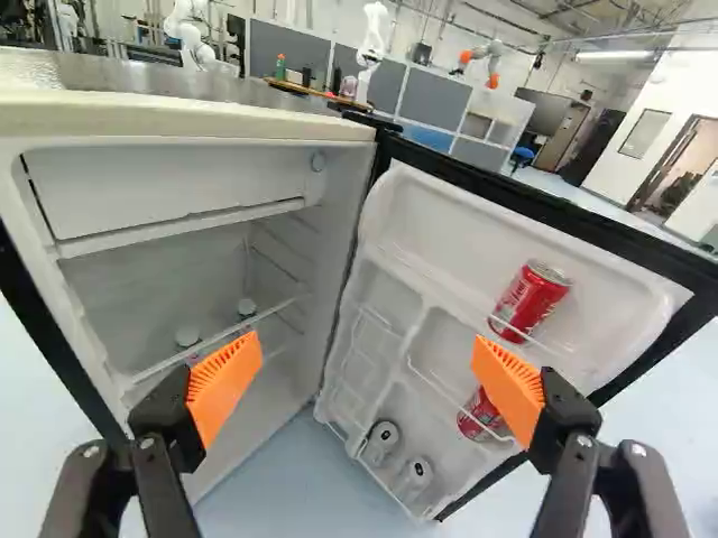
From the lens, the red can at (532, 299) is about 32.1 cm away.
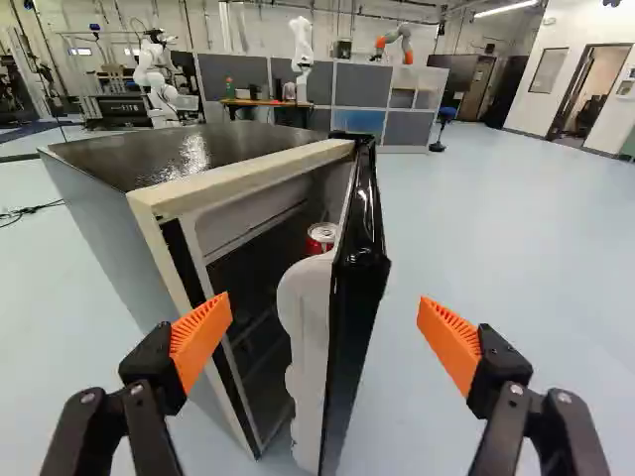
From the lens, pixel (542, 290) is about 139.4 cm away.
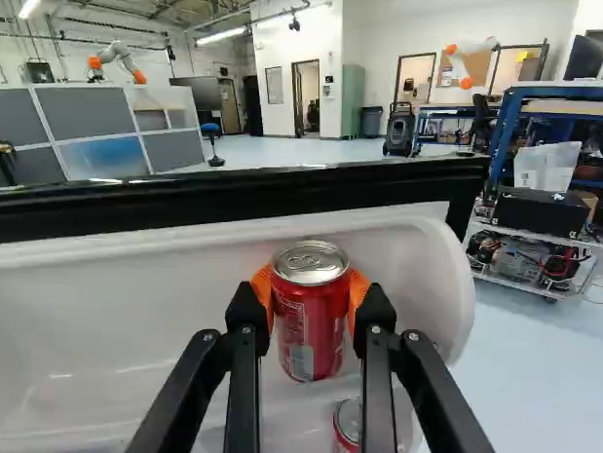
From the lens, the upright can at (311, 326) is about 15.1 cm away.
